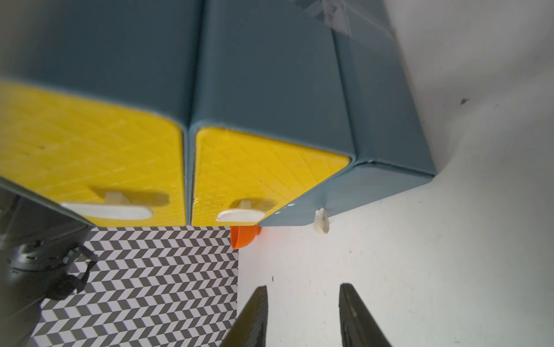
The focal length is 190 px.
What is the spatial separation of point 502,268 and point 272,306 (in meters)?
0.316

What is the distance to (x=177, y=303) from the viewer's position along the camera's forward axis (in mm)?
581

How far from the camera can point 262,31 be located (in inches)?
3.16

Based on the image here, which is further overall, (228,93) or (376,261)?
(376,261)

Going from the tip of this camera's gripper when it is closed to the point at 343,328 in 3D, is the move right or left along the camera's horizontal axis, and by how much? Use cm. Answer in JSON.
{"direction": "right", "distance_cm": 1.9}

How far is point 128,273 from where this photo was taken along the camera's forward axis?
0.552 m

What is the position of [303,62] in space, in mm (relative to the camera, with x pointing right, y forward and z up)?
(8, 88, 49)

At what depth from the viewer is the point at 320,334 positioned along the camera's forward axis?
22.5 centimetres

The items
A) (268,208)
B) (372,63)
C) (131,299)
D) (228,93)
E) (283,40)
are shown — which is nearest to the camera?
(228,93)

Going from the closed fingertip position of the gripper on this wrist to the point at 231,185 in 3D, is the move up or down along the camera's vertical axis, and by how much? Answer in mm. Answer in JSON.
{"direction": "up", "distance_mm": 47}

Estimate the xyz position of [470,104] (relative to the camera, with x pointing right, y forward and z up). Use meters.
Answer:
(0.115, 0.120, 0.043)

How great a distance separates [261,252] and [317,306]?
0.633ft

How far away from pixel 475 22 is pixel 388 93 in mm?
70

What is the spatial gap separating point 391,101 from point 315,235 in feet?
0.570

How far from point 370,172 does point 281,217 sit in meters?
0.123

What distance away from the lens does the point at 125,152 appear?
0.071 m

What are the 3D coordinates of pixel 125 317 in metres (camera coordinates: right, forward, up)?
(-0.439, 0.526, -0.350)

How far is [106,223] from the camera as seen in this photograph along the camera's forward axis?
0.518ft

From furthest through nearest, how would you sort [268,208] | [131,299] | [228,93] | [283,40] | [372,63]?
[131,299]
[268,208]
[372,63]
[283,40]
[228,93]

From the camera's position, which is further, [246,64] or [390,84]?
[390,84]

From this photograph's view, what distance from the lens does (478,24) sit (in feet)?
0.397

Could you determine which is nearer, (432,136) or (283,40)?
(283,40)

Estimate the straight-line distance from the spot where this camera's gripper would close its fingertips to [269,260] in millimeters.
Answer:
285

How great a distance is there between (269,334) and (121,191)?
344 millimetres

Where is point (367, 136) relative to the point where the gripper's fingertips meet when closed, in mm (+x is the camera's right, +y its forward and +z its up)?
(36, 2, 70)

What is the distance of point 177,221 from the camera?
175mm

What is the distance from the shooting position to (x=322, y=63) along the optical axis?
3.74 inches
